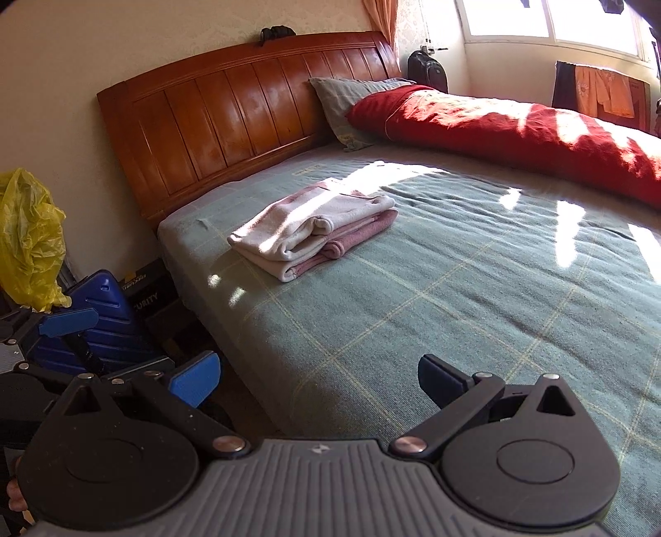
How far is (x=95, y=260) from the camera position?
3.267 ft

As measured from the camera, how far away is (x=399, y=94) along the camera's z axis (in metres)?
1.068

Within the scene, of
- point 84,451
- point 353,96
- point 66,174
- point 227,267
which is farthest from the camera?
point 353,96

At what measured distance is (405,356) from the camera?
0.312m

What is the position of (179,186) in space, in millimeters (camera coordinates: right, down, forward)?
(-515, -356, 1002)

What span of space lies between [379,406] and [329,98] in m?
1.259

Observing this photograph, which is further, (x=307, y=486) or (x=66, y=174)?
(x=66, y=174)

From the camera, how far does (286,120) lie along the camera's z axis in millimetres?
1163

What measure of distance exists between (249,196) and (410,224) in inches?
20.85

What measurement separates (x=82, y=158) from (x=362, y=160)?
1.037 m

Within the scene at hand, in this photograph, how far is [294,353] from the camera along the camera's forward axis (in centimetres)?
35.9

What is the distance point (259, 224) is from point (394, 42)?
1.571 m

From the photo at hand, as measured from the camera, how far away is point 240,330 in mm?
443

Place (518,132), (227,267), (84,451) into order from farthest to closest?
1. (518,132)
2. (227,267)
3. (84,451)

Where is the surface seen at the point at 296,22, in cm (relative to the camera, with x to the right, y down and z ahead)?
(-11.0, -122.7, 105.5)

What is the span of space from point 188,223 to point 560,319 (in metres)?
0.888

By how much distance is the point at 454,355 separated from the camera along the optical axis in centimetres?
29.6

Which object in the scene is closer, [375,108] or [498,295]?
[498,295]

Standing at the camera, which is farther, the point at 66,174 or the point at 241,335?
the point at 66,174

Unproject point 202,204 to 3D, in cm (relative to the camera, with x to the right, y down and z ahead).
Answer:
(-39.2, -26.6, 94.8)

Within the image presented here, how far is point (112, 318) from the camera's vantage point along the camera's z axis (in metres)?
0.703

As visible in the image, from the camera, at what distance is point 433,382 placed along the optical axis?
0.116 meters

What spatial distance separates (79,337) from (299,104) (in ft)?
3.901
